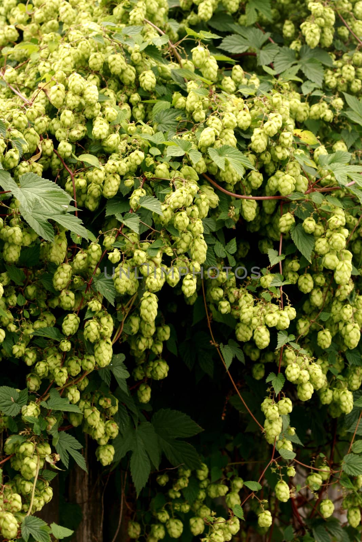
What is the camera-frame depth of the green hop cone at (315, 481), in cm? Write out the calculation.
Opposite edges: (314, 472), (314, 491)
Physical size parallel to the image plane ≈ 7.1 cm
Size in pixels = 491 - 472 = 19 px
Focal length ≈ 570 px
Distance from the camera = focal length · physical size / size in pixels = 570 · 7.1 / 19 = 213.0 cm
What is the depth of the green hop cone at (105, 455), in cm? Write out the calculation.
Opposite edges: (105, 444), (105, 466)
Physical size parallel to the image plane ≈ 7.7 cm
Size in pixels = 466 - 444 = 22 px
Distance from the camera = focal length · physical size / size in pixels = 570 · 7.7 / 22 = 199.5 cm
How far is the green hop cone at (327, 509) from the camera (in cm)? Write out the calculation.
Opposite edges: (326, 498), (326, 518)
Physical size parallel to the image plane ≈ 7.9 cm
Size in pixels = 518 - 498 = 20 px
Distance from the camera = focal length · physical size / size in pixels = 570 · 7.9 / 20 = 225.2 cm
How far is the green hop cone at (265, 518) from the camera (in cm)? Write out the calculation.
Opposite edges: (264, 510), (264, 527)
Physical size parallel to the image plane ≈ 6.3 cm
Size in pixels = 527 - 510 = 17 px
Distance from the camera = focal length · physical size / size in pixels = 570 · 6.3 / 17 = 211.2 cm
